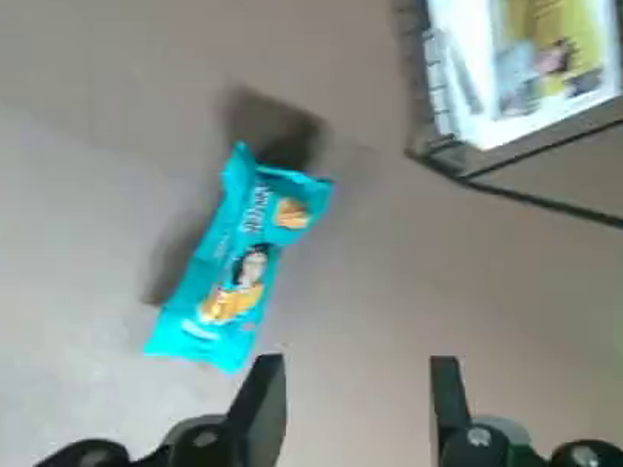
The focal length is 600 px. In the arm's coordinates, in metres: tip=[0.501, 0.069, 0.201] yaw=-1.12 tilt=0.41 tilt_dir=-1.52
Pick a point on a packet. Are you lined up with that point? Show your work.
Packet: pixel (238, 262)
Spot straight below the gripper: (264, 212)
Gap right in the image ≈ -0.013 m
Gap up in the image ≈ -0.025 m
Image right, in the arm's axes = (cos(yaw), sin(yaw)) = (cos(-1.12), sin(-1.12)) = (0.436, -0.900)
Image up, in the arm's axes = (-sin(yaw), cos(yaw)) = (0.900, 0.436)
Move = gap right × image right + gap up × image up = -0.013 × (0.436, -0.900) + (-0.025) × (0.900, 0.436) = (-0.028, 0.001) m
New position = tip + move = (0.501, 0.069) + (-0.028, 0.001) = (0.473, 0.070) m
Distance to move = √((-0.028)² + 0.001²) = 0.028 m
Lined up (within 0.02 m)? 0.028 ≥ 0.02, so no
